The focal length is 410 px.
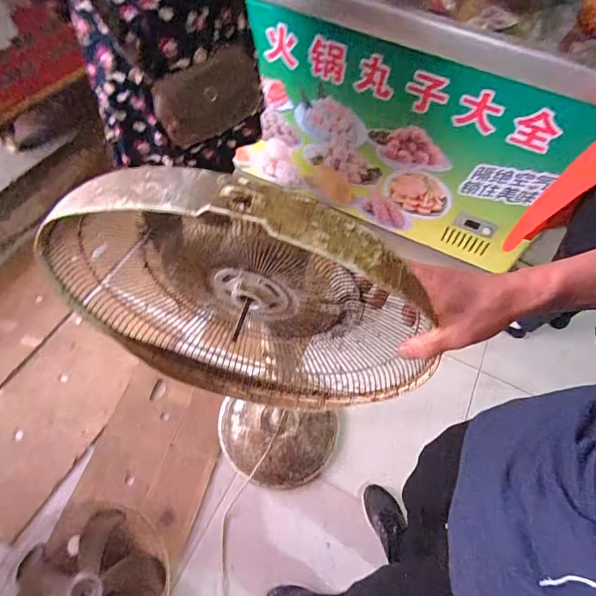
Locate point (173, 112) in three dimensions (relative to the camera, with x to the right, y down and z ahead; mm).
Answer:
(-269, -400, 883)

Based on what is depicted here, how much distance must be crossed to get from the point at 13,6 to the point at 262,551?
1.762 metres

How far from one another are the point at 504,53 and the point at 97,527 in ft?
5.291

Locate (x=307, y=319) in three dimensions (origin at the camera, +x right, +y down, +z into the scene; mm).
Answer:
(12, 29, 530)

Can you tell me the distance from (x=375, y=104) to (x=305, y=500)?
4.025 feet

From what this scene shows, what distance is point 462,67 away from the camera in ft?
3.553

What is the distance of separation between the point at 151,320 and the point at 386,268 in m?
0.412

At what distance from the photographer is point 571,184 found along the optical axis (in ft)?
3.371

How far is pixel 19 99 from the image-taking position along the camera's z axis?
1402mm

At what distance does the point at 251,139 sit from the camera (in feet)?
3.616

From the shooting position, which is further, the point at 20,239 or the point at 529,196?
the point at 20,239

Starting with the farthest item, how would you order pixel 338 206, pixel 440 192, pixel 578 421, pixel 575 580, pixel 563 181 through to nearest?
pixel 338 206
pixel 440 192
pixel 563 181
pixel 578 421
pixel 575 580

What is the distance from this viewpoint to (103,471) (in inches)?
46.37

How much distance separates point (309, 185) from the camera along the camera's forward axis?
162.9cm

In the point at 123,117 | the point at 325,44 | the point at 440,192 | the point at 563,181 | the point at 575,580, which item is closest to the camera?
the point at 575,580

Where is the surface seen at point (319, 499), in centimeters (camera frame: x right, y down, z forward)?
(6.3, 60.2, 121.9)

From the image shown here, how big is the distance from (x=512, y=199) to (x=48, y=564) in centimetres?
166.7

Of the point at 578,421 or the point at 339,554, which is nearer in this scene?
the point at 578,421

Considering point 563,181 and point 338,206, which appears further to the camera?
point 338,206

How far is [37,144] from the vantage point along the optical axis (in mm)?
1499

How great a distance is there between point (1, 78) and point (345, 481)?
1.697 m

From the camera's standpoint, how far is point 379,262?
31.8 centimetres

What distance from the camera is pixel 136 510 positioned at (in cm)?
113.7
